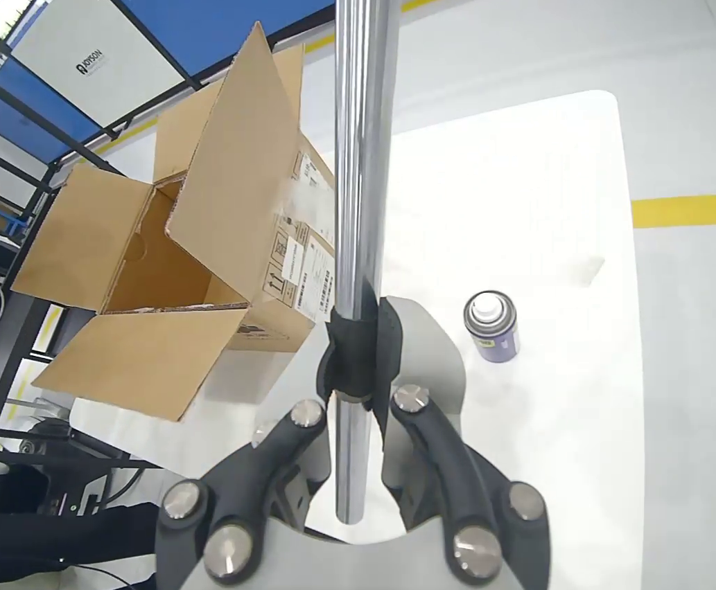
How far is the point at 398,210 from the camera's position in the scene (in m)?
0.495

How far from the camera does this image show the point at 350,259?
0.344 feet

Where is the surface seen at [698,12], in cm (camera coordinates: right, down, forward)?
(124.9, -104.9, 108.0)

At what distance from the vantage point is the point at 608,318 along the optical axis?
32.1cm

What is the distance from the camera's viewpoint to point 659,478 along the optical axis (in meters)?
0.657

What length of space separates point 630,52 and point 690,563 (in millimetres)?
1573

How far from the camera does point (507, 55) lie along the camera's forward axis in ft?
4.626

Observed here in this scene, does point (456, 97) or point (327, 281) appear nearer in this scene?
point (327, 281)

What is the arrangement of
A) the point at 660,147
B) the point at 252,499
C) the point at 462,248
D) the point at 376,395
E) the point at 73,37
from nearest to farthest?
the point at 252,499 → the point at 376,395 → the point at 462,248 → the point at 660,147 → the point at 73,37

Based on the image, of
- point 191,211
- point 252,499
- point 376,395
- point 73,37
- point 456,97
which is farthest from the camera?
point 73,37

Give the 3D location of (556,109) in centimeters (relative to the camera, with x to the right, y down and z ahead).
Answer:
(26.7, -24.8, 44.1)

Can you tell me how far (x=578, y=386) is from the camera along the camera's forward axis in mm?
310

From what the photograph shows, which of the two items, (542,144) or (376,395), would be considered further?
(542,144)

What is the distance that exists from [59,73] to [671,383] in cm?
411.9

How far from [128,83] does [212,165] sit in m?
3.333

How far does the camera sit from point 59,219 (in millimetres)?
496

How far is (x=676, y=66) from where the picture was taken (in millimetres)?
1043

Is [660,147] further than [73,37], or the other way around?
[73,37]

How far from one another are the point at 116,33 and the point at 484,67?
8.319ft

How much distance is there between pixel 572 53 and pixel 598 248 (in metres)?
1.402

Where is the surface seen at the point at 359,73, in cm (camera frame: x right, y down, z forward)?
(0.0, -5.4, 8.3)

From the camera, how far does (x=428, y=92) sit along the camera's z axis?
1.535m
